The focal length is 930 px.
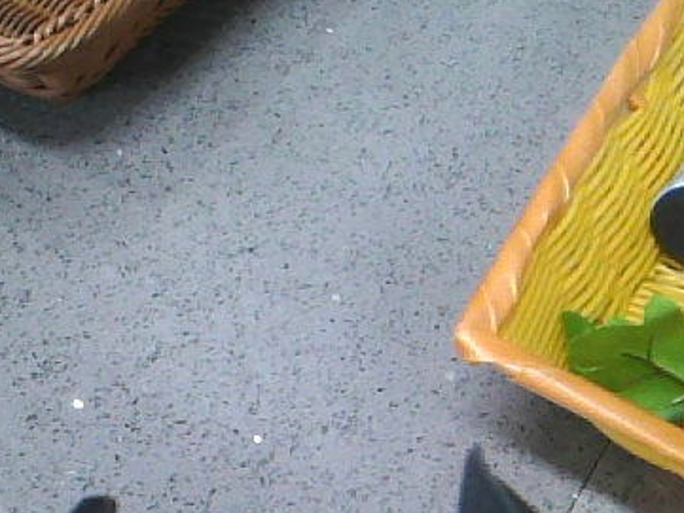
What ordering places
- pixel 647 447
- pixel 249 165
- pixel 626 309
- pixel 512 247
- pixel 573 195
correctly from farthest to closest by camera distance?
pixel 249 165
pixel 626 309
pixel 573 195
pixel 512 247
pixel 647 447

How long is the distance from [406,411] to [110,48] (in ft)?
0.738

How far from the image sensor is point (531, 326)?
318 mm

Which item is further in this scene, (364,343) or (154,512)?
(364,343)

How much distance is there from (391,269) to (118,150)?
5.72 inches

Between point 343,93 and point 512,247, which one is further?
point 343,93

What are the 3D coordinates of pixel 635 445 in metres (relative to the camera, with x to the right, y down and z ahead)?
(0.088, 0.058, 0.289)

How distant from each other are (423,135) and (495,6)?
0.101 meters

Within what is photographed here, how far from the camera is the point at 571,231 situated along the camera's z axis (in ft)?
1.117

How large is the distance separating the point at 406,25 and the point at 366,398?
0.221 m

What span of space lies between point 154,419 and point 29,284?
8.9 centimetres

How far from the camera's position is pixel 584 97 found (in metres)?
0.462

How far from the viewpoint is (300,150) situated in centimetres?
44.2

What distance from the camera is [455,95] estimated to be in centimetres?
46.4

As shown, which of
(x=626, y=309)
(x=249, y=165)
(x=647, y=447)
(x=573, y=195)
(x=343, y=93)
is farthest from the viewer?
(x=343, y=93)

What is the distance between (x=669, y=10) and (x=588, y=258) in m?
0.125

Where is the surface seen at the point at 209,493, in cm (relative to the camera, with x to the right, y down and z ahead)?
(-4.9, 8.7, 33.7)

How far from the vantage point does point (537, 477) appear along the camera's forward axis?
342 millimetres

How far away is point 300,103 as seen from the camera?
460 millimetres

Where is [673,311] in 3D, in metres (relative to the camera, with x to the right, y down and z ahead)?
(0.105, 0.018, 0.306)

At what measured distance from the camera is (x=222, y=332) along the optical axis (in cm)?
37.9

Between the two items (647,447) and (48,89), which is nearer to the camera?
(647,447)

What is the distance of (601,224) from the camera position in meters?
0.356
